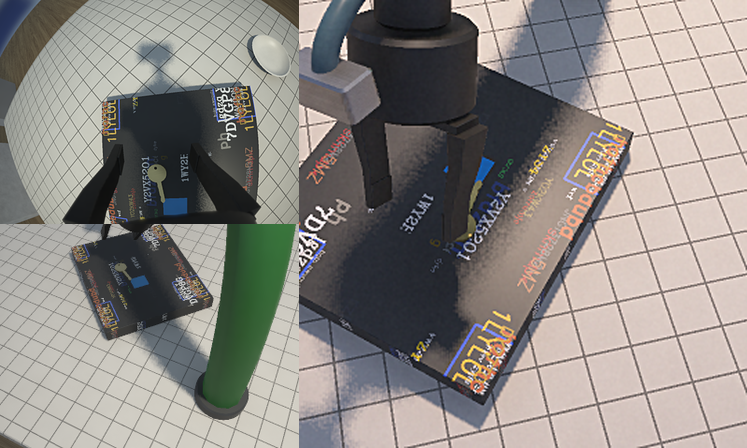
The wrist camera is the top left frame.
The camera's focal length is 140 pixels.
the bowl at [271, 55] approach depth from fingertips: 3.7 in
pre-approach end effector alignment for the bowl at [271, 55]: right: 8.9 in / up: 4.7 in
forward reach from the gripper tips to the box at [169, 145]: 2.0 in
